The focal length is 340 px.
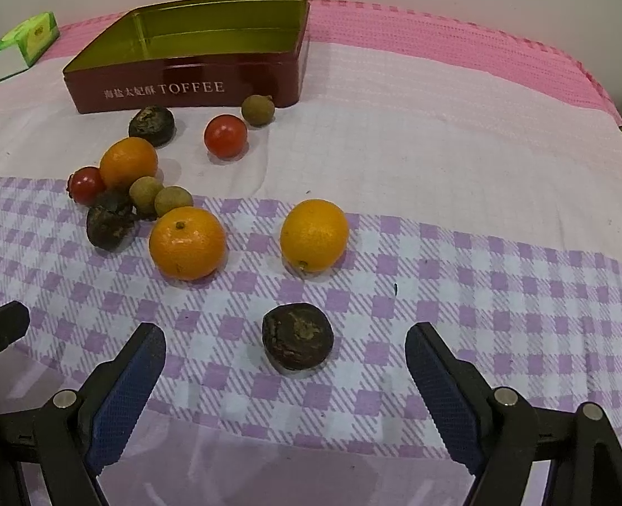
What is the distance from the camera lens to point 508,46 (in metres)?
0.38

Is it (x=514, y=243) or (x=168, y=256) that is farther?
(x=514, y=243)

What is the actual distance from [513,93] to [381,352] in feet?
1.10

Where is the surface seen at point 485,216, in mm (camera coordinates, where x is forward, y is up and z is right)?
(220, 24, 123)

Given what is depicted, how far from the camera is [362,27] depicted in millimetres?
370

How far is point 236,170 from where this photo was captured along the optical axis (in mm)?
233

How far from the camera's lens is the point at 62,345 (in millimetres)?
161

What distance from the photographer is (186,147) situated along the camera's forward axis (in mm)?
246

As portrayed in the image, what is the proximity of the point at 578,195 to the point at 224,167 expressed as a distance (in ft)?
1.01

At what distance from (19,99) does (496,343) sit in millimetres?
577

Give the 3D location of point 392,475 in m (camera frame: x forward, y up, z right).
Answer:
(0.139, -0.108, 0.041)

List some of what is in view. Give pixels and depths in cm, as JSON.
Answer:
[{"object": "dark wrinkled fruit", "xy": [297, 335], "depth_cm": 15.4}]

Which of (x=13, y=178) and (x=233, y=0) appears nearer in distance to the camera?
(x=13, y=178)

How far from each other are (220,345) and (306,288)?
0.184 ft

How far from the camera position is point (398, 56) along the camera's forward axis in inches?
13.09

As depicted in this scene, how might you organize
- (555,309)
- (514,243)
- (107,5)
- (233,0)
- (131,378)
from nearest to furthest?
(131,378)
(555,309)
(514,243)
(233,0)
(107,5)

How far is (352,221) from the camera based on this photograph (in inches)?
8.36

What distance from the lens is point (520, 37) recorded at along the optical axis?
1.308 ft
